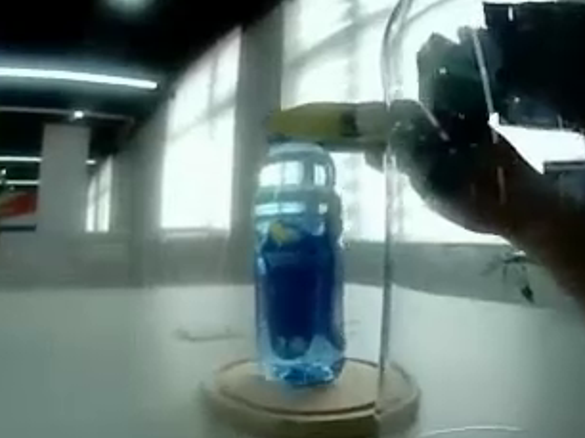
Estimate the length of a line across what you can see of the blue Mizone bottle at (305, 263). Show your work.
Actual size ≈ 6.2 cm
Opposite edges: (257, 265), (341, 263)
Size in the image = √((341 − 257)² + (265 − 263)²) = 84 px
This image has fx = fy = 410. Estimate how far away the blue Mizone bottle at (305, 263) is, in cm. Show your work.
Distance from the camera = focal length × actual size ÷ size in the image = 410 × 6.2 ÷ 84 = 30.3 cm
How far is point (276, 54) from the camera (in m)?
2.681
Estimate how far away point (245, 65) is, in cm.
305.7
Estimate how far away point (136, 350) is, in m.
0.459
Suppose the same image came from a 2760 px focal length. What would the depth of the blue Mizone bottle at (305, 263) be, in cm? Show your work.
Distance from the camera = focal length × actual size ÷ size in the image = 2760 × 6.2 ÷ 84 = 203.7 cm
